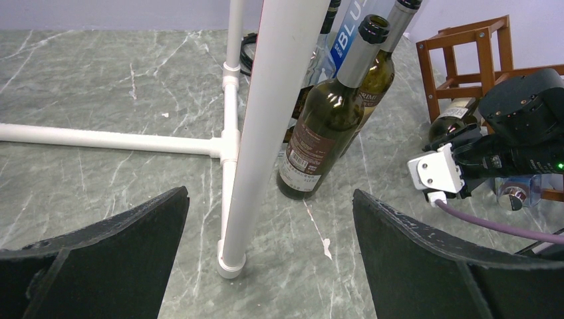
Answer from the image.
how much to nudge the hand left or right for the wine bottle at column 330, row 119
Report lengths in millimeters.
right: 61 millimeters
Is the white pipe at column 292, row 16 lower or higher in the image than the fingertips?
higher
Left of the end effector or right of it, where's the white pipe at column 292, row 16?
right
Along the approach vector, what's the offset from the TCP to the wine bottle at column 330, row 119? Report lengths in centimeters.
~17 centimeters
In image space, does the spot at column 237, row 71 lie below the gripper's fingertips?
no
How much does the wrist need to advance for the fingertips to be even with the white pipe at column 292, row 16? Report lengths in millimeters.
~28 millimeters
